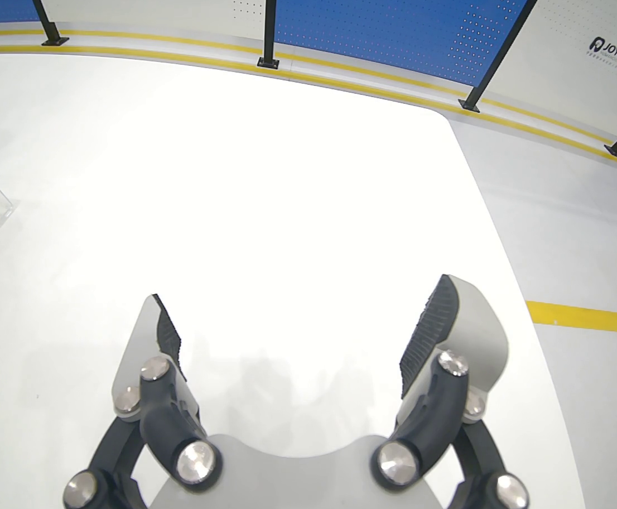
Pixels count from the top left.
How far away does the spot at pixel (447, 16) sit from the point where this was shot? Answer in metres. 1.394 m
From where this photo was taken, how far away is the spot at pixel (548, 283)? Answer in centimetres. 117.6 cm
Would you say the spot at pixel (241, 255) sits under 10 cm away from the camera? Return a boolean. false
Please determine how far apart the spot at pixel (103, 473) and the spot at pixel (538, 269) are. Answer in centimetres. 159.7 cm
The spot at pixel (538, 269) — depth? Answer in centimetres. 121.4 cm
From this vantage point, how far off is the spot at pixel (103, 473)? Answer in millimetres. 65 mm
